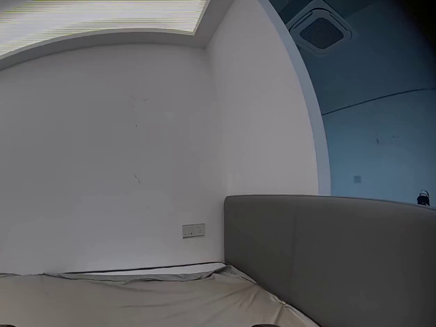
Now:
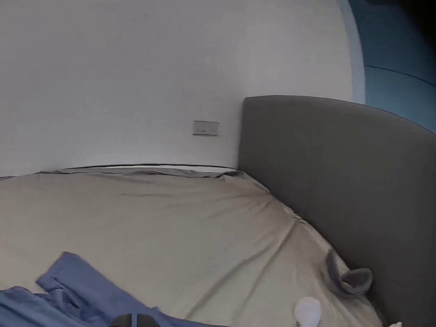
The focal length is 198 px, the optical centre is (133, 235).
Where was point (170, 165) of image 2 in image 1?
[164, 267]
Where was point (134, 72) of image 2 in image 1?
[128, 183]
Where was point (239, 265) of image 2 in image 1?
out of view
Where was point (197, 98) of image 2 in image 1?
[184, 203]
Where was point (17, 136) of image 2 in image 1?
[21, 237]
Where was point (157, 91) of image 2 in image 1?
[149, 200]
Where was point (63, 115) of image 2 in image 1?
[64, 222]
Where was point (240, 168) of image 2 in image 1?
[227, 261]
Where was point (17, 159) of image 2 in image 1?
[20, 259]
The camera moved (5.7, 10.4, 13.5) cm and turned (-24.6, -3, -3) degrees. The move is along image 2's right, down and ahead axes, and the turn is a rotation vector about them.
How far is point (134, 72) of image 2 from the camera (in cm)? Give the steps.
Match in image 1: (128, 183)
Lens distortion: too large to triangulate
Depth ≈ 93.9 cm
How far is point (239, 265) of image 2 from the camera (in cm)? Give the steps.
Match in image 1: out of view, so can't triangulate
Depth ≈ 45.5 cm
